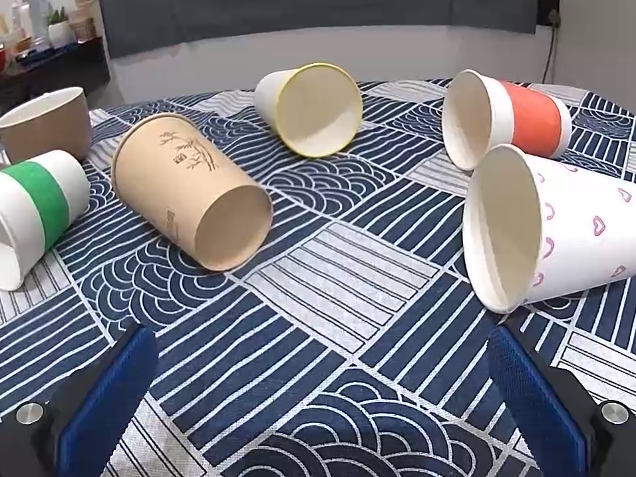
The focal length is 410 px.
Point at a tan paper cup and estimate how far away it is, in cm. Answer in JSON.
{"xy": [168, 173], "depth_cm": 20.2}
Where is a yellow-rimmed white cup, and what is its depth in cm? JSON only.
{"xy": [312, 106], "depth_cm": 31.1}
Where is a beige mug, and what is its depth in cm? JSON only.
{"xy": [53, 122], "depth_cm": 30.6}
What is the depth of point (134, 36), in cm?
95.4
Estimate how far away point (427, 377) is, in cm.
15.3
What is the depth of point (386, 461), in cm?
12.4
